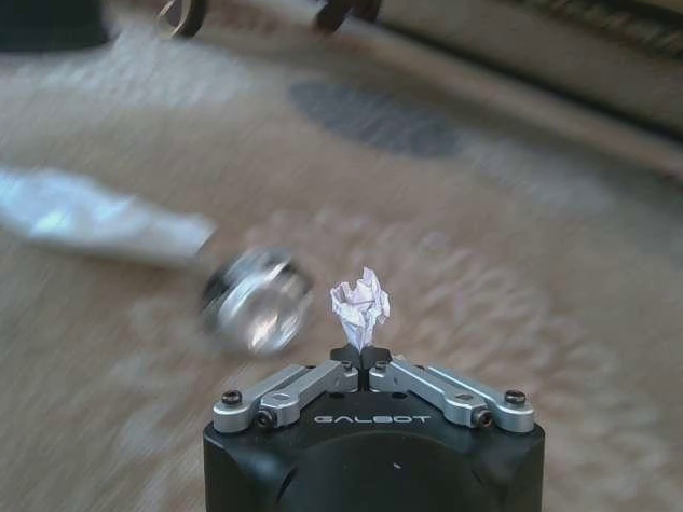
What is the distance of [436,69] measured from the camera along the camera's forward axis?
1440mm

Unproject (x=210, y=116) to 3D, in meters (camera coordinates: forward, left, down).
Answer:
(0.638, 0.198, -0.211)

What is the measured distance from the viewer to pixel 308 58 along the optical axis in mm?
1091

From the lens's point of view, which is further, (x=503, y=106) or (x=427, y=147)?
(x=503, y=106)

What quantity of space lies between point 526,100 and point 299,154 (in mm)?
1127

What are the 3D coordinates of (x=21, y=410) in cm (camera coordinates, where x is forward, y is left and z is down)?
(23.9, 18.5, 8.9)

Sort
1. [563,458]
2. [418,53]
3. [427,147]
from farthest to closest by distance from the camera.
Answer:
[418,53] → [427,147] → [563,458]

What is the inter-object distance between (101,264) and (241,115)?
1.327 feet

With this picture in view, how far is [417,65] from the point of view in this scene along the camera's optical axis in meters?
1.41

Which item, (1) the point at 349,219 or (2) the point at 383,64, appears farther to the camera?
(2) the point at 383,64

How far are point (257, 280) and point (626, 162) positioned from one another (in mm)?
1181

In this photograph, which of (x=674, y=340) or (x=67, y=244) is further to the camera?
(x=674, y=340)

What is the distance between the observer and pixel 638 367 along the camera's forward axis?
0.43m

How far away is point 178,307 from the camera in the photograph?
33.0 cm

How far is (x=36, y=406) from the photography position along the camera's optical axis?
24.3 centimetres

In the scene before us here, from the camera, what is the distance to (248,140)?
60.8 cm

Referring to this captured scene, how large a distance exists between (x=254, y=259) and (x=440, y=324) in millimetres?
185

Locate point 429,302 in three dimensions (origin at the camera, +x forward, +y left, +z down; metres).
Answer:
(0.424, -0.088, 0.047)

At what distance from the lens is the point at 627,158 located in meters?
1.15

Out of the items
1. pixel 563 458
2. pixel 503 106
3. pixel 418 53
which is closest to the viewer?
pixel 563 458

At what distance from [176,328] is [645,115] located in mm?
1867

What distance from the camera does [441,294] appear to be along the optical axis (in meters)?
0.44

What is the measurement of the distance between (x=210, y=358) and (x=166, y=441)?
0.07 m
